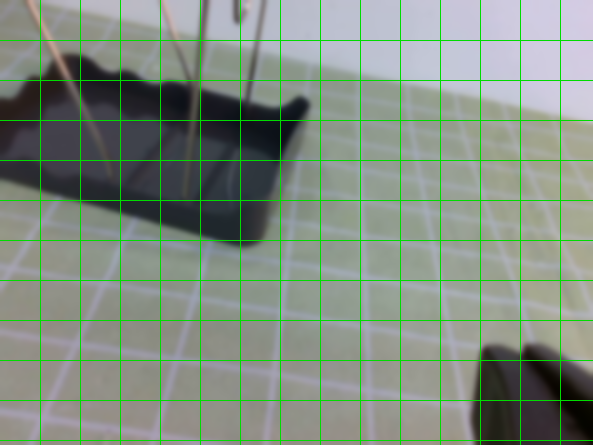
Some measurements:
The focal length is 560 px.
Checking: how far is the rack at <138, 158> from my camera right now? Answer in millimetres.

398 mm

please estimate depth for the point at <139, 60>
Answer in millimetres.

508 mm

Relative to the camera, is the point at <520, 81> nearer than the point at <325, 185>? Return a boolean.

false

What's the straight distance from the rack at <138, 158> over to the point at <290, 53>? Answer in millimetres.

234 mm

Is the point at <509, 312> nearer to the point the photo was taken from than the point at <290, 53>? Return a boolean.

true

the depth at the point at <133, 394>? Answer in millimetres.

260 mm

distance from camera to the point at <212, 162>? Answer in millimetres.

409 mm

